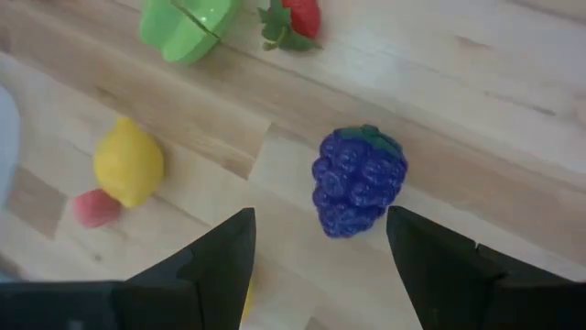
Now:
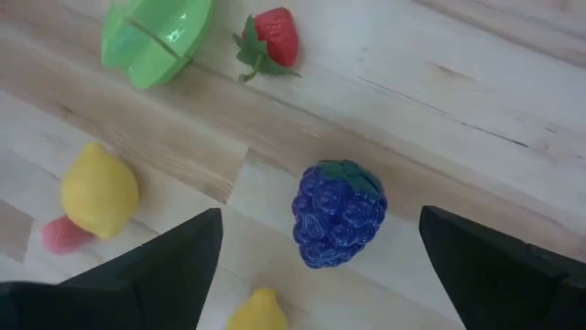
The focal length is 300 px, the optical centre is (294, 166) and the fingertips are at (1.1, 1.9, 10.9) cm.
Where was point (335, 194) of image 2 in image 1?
[355, 152]
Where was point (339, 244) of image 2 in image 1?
[359, 203]
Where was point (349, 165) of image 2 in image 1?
[368, 128]
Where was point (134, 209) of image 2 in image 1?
[158, 184]
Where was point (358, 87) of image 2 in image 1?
[379, 61]
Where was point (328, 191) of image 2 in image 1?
[348, 149]
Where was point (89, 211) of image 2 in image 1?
[118, 180]
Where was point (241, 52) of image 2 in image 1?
[266, 27]
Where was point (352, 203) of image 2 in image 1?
[372, 160]
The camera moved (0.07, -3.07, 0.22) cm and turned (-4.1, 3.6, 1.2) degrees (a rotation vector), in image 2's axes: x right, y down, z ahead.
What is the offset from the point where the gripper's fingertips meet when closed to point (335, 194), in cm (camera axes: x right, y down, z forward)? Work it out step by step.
In image 1: (355, 152)
Lens distortion: small
With the camera's turn undone = (355, 152) rotated by (4.1, -3.6, -1.2) degrees = (335, 130)
Shift in y = 130 − 194 = -64 px
Pixels from centre = 130 − 166 = -36 px
Depth = (focal length × move down − pixels from centre × move ahead) / shift = (300 × (-3.07) − (-36) × 0.22) / (-64) = (-921 − (-7.92)) / (-64) = -913.08 / (-64) = 14.3 cm
Right of the camera = (x − centre x) × depth / focal length = (335 − 294) × 14.3 / 300 = 2.0 cm
Down from the camera = (y − centre y) × depth / focal length = (194 − 166) × 14.3 / 300 = 1.3 cm
From the fingertips = (right, down, depth) − fingertips = (2.0, 1.3, 14.3) − (1.1, 1.9, 10.9) = (0.9, -0.6, 3.4) cm
Is that point where the fingertips would close? no
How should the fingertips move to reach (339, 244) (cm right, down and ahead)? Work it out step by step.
In image 1: (359, 203)
Lens distortion: small
With the camera's turn undone = (359, 203) rotated by (4.1, -3.6, -1.2) degrees = (340, 180)
Shift in y = 180 − 244 = -64 px
Pixels from centre = 180 − 166 = 14 px
Depth = (focal length × move down − pixels from centre × move ahead) / shift = (300 × (-3.07) − 14 × 0.22) / (-64) = (-921 − 3.08) / (-64) = -924.08 / (-64) = 14.4 cm
Right of the camera = (x − centre x) × depth / focal length = (339 − 294) × 14.4 / 300 = 2.2 cm
Down from the camera = (y − centre y) × depth / focal length = (244 − 166) × 14.4 / 300 = 3.7 cm
From the fingertips = (right, down, depth) − fingertips = (2.2, 3.7, 14.4) − (1.1, 1.9, 10.9) = (1.1, 1.8, 3.5) cm
Is that point where the fingertips would close? no
